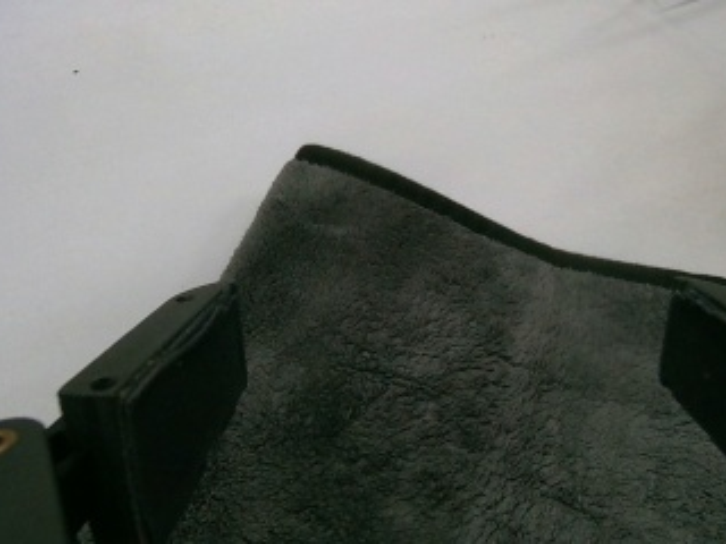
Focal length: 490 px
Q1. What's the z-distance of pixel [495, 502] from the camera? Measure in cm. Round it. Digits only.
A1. 14

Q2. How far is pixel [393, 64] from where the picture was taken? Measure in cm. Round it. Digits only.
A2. 28

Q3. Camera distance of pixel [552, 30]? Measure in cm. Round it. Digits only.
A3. 32

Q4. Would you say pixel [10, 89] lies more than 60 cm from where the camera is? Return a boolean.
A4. false

